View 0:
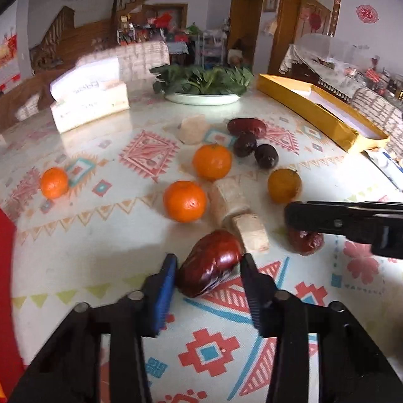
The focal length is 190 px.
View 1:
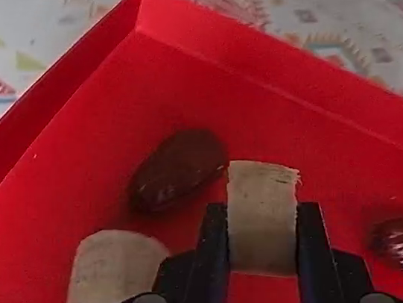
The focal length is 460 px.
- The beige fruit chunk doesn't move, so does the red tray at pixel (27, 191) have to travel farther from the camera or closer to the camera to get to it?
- Closer
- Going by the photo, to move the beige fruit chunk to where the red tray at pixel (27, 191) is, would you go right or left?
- Left
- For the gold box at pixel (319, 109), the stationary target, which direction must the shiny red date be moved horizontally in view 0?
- Right
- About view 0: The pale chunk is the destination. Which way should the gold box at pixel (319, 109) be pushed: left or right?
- Left
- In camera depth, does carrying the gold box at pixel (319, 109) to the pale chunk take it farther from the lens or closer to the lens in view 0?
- Closer
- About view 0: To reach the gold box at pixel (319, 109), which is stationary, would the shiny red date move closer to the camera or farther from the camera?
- Farther
